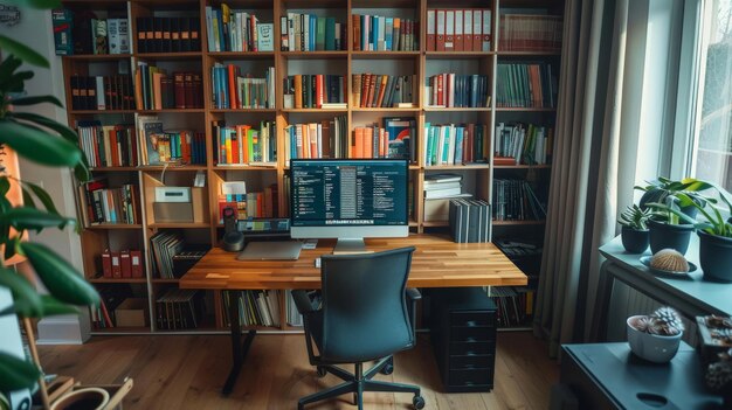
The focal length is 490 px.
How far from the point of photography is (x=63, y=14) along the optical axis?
2.83 meters

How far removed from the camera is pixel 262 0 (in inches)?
116

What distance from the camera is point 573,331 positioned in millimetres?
2734

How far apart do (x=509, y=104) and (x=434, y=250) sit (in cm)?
105

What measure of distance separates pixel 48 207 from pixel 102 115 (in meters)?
2.11

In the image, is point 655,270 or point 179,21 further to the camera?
point 179,21

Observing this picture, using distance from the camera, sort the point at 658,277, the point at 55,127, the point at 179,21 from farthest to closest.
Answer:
the point at 179,21 → the point at 658,277 → the point at 55,127

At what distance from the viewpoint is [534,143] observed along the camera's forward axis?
10.1ft

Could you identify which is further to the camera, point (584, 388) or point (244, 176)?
point (244, 176)

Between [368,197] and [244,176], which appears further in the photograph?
[244,176]

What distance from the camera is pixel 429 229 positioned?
3270mm

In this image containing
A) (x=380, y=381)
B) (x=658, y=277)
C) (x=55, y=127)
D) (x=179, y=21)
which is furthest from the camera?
(x=179, y=21)

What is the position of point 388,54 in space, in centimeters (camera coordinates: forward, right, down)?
(293, 14, -91)

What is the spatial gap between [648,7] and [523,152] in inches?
41.4

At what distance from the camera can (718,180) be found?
2232 millimetres

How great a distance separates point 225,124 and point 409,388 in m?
2.02

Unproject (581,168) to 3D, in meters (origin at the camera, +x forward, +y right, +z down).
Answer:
(2.57, 1.14, -0.19)

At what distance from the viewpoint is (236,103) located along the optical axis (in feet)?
9.82

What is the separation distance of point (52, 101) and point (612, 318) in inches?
104

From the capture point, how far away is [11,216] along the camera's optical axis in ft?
3.06

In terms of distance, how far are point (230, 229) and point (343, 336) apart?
45.4 inches

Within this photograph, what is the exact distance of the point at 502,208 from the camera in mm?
3137

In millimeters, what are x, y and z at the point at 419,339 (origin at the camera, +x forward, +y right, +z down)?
(3129, 342, 865)
